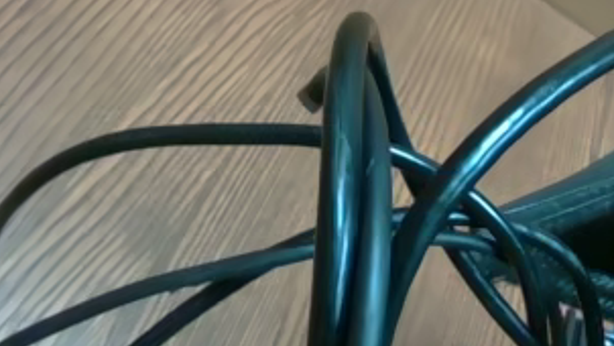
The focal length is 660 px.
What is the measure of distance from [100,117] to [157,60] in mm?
73

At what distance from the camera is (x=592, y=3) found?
759 millimetres

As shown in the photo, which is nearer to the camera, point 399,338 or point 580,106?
point 399,338

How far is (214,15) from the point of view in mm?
569

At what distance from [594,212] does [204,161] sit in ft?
1.125

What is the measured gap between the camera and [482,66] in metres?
0.672

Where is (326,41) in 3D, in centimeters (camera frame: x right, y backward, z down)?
(1.8, -60.2, -11.7)

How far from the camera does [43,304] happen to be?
1.291 ft

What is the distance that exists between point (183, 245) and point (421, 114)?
0.261m

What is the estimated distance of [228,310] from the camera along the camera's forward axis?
0.433 metres

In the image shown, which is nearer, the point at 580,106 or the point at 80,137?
the point at 80,137

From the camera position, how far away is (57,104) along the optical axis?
46.9cm

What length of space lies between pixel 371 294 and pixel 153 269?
0.371m

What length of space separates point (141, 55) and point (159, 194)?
120mm

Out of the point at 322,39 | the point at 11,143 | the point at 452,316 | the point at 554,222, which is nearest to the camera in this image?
the point at 554,222

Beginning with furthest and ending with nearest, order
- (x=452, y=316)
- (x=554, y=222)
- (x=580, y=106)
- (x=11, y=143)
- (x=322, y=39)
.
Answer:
(x=580, y=106) > (x=322, y=39) > (x=452, y=316) > (x=11, y=143) > (x=554, y=222)

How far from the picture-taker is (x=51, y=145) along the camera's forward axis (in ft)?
1.477

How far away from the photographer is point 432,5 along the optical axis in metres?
0.692

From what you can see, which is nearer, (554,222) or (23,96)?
(554,222)

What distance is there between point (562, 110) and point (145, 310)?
482 mm

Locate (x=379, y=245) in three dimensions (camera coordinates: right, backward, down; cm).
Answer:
(0.9, -8.2, 0.9)

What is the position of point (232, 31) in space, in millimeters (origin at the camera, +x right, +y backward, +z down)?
(-61, -568, -118)

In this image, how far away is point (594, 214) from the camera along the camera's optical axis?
18.3 centimetres
